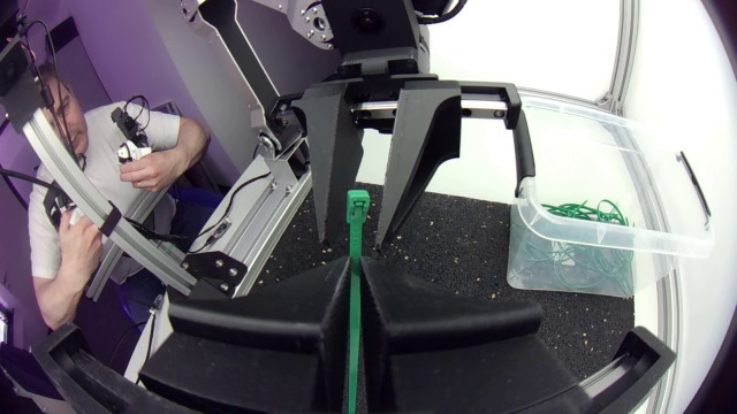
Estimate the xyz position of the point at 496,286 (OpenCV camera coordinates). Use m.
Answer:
(0.179, 0.120, 0.289)

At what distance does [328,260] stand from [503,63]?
24.21 inches

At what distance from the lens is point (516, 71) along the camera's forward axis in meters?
0.528

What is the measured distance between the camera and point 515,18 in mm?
425

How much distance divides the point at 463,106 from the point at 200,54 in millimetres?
1443

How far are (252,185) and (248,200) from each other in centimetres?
4.6

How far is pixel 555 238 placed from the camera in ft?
0.495

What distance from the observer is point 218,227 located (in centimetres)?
48.9

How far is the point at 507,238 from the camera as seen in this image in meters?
0.329

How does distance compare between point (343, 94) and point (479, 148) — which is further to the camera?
point (479, 148)

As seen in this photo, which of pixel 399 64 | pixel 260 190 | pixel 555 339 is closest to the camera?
pixel 399 64

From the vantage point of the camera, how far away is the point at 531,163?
0.589 ft

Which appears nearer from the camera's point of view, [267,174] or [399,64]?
[399,64]

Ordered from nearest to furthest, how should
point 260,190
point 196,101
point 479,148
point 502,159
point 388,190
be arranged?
point 388,190 < point 502,159 < point 479,148 < point 260,190 < point 196,101

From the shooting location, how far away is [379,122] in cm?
15.5

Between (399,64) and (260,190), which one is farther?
(260,190)

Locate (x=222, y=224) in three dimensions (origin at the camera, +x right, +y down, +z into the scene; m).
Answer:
(-0.281, 0.064, 0.494)

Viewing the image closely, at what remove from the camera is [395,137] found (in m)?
0.113

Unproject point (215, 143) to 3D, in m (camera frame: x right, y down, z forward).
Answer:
(-0.833, -0.300, 1.362)

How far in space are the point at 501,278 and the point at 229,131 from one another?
151.7 cm

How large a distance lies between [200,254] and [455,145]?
0.445 m

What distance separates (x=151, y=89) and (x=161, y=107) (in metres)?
0.150

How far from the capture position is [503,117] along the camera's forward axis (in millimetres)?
130
